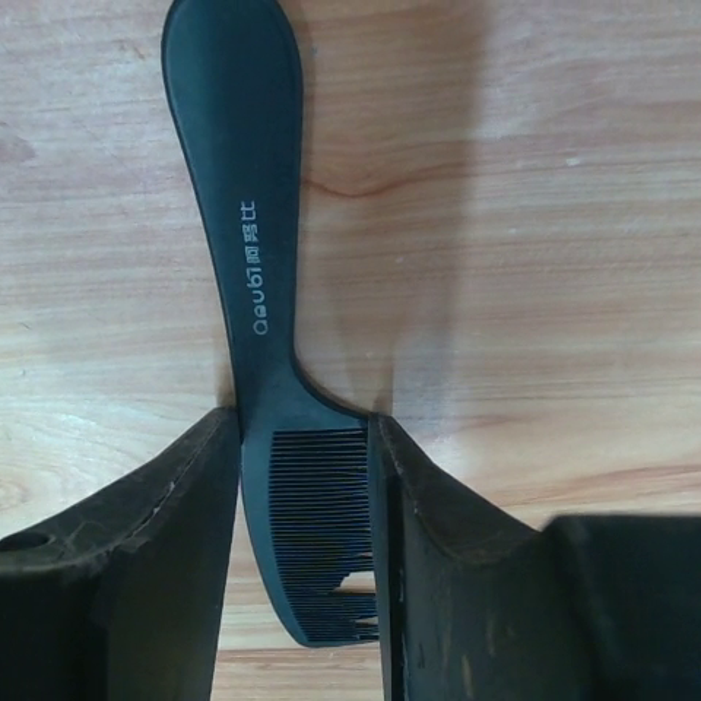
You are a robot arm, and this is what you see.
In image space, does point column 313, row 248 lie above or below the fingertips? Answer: above
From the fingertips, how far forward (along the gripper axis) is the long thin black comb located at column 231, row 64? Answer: 0.013 m
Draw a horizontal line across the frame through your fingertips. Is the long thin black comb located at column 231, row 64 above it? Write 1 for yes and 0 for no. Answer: 1
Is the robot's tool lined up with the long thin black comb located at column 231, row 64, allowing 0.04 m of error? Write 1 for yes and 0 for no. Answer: 0
